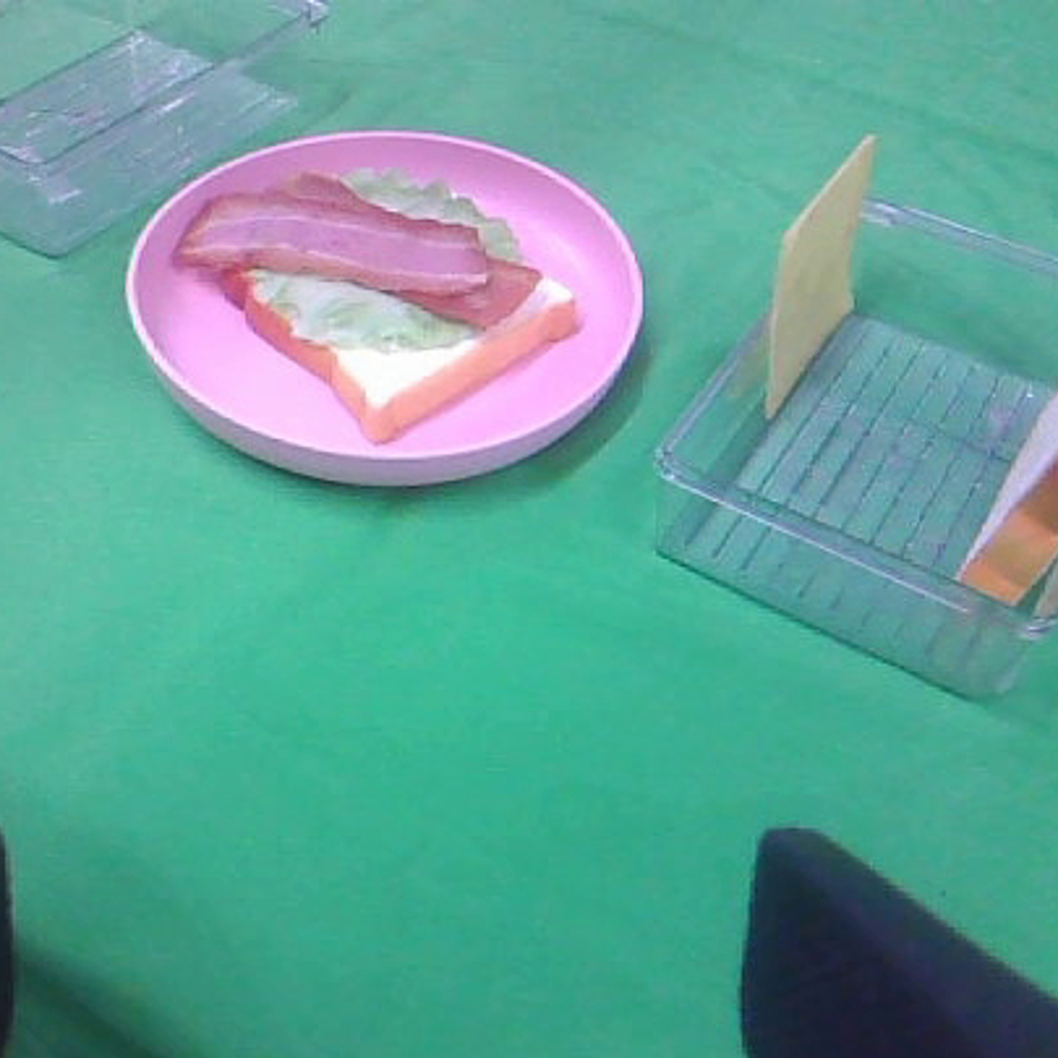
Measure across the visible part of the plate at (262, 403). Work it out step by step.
True size ≈ 20.0 cm
Edges: (131, 308), (641, 308)
Apparent size = 641 - 131 = 510 px
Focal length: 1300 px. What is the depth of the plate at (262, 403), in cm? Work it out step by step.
Distance from the camera = focal length × true size / apparent size = 1300 × 20.0 / 510 = 51.0 cm
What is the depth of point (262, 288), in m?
0.519
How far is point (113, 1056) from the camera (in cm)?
36.5
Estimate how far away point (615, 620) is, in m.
0.443
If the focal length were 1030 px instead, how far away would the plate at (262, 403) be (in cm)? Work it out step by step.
Distance from the camera = focal length × true size / apparent size = 1030 × 20.0 / 510 = 40.4 cm
